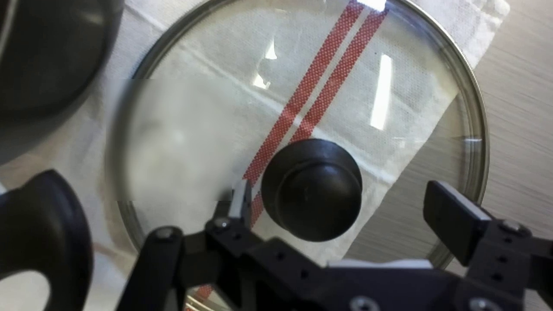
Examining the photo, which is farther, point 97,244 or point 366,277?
point 97,244

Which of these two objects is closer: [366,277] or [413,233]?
[366,277]

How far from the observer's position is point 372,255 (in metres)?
0.237

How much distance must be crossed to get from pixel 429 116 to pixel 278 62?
10.8 cm

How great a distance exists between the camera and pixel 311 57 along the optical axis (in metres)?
0.202

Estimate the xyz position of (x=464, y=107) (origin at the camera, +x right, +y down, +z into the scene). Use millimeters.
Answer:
(126, -33, 214)

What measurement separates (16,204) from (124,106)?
0.109 metres

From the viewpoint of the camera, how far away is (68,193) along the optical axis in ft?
0.384

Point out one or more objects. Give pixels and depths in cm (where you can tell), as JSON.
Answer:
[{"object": "pot handle", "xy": [47, 233], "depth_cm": 10.7}, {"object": "glass lid", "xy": [320, 86]}]

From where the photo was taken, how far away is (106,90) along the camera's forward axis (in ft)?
0.658

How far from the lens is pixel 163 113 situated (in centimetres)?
20.6

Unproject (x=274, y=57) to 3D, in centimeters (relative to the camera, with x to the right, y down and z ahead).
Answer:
(-0.2, -6.3, 20.1)

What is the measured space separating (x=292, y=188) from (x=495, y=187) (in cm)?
16.3

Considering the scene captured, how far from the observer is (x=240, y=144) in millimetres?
213

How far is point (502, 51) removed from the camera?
0.207 meters

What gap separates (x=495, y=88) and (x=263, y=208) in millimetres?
177

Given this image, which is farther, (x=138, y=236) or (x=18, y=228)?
(x=138, y=236)

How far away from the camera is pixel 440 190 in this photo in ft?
0.483
